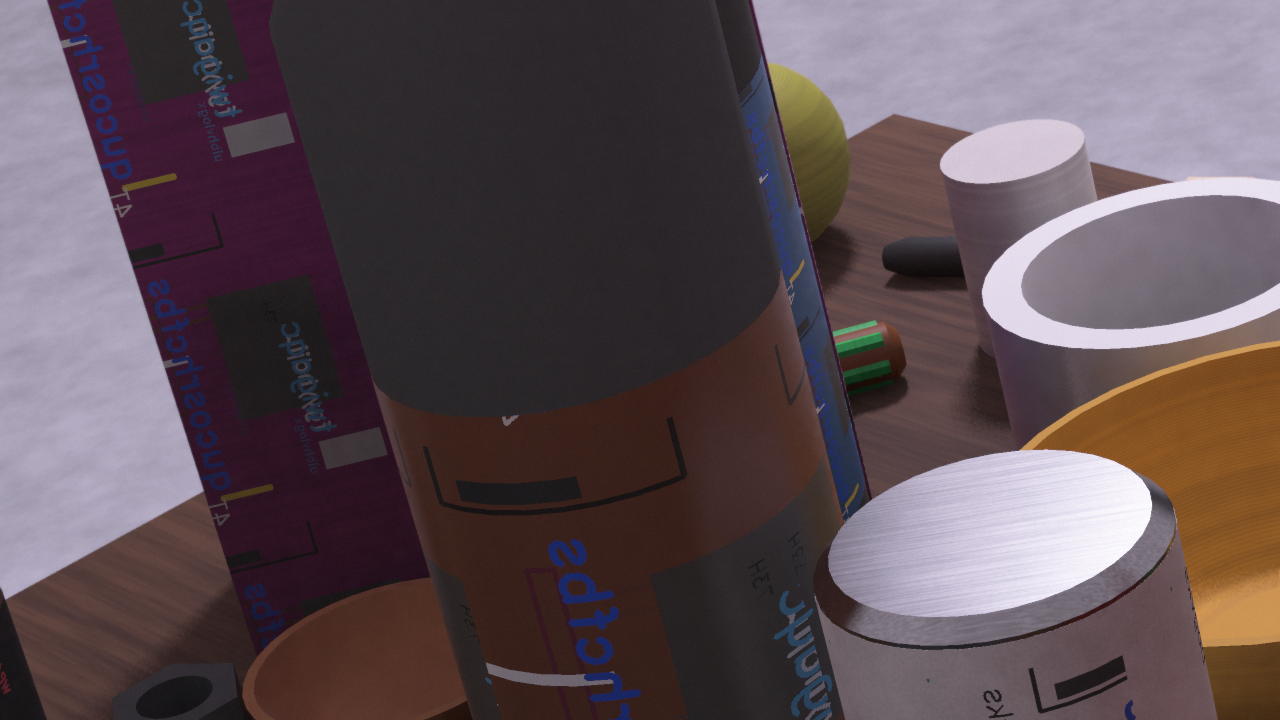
camera range to the spot at pixel (1118, 606):
31.4 inches
camera-to-spot at pixel (607, 391) distance:
32.0 inches
camera range gap the spot at pixel (48, 629) over the spot at pixel (667, 697):
11.5 inches
camera range to the spot at pixel (187, 49):
40.0 inches
the spot at pixel (1234, 206) distance to camera:
42.9 inches
the spot at pixel (195, 687) distance from viewpoint:
41.5 inches
straight-line distance the spot at pixel (607, 391) to the spot at pixel (667, 697):
2.8 inches
est. distance the spot at pixel (1118, 606) to the spot at pixel (48, 629):
16.7 inches
